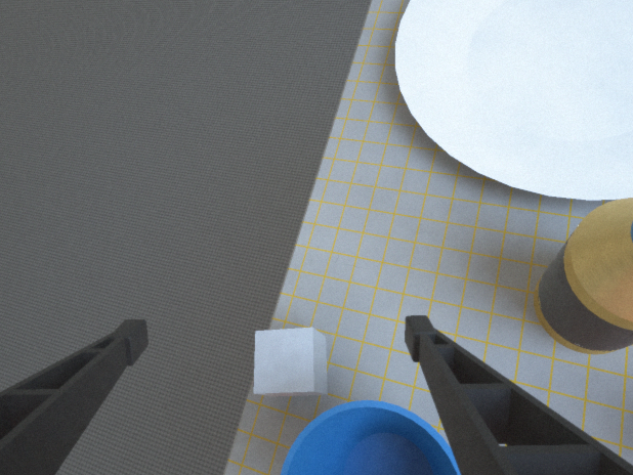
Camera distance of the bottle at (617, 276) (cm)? 19.4 cm or so.
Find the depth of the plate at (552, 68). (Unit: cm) About 34.8 cm from the camera.
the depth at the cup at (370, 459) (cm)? About 28.4 cm from the camera.
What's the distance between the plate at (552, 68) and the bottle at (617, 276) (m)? I'd say 0.218 m.
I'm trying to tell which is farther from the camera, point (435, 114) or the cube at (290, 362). I think point (435, 114).
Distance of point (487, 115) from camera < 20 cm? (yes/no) No
